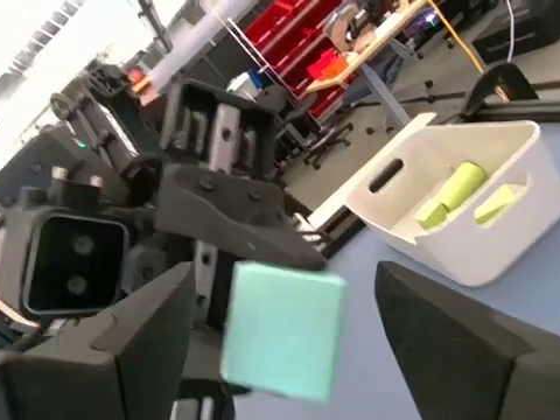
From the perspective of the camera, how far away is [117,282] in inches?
7.05

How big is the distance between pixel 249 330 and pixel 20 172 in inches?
7.21

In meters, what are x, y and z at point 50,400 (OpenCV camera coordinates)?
(-0.026, 0.021, 0.040)

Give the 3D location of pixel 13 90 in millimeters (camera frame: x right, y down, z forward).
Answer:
(-2655, -1193, 3503)

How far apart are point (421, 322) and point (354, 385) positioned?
31.4 centimetres

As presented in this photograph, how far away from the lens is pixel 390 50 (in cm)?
304.0

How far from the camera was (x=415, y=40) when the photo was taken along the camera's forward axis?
11.865 ft

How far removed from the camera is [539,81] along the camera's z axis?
215.1 centimetres

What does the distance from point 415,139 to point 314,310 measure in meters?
0.44

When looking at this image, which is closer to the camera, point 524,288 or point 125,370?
point 125,370

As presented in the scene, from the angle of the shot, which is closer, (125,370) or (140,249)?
(125,370)

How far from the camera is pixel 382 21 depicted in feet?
7.64

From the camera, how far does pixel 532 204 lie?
1.082 feet

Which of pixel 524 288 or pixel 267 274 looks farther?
pixel 524 288

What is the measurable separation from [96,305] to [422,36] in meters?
4.10

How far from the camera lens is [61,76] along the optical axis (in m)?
3.64

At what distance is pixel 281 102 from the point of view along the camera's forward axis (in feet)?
11.81

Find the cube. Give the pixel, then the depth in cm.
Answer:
[280, 333], 9.8 cm
